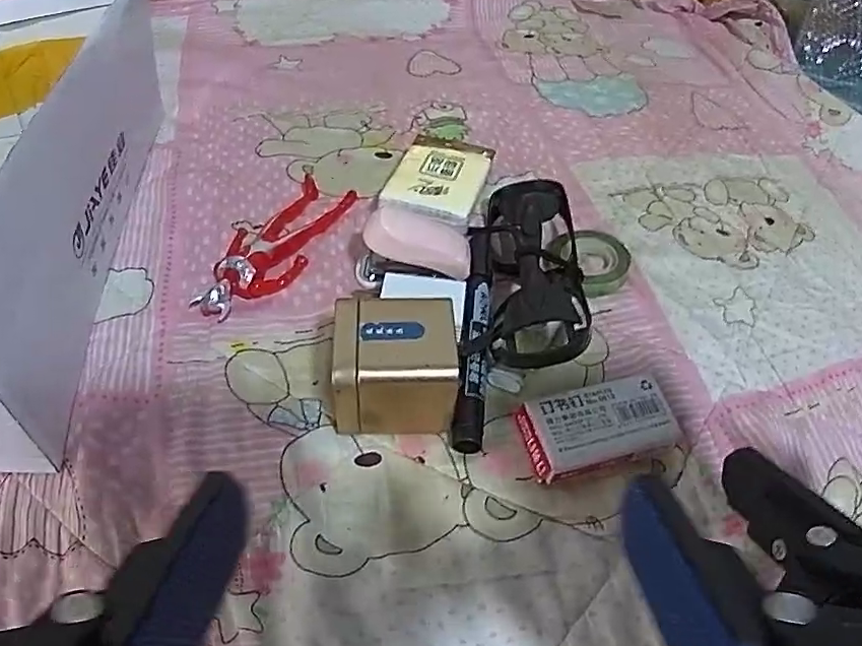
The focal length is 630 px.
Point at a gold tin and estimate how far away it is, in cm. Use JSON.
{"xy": [396, 367], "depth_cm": 24.6}
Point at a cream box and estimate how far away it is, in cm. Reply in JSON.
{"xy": [440, 182], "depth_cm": 36.9}
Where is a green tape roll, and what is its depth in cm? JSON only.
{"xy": [594, 260], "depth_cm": 36.1}
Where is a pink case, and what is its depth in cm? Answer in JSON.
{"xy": [416, 243], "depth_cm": 32.1}
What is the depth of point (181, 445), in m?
0.266
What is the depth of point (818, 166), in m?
0.479
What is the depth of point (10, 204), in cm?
21.2
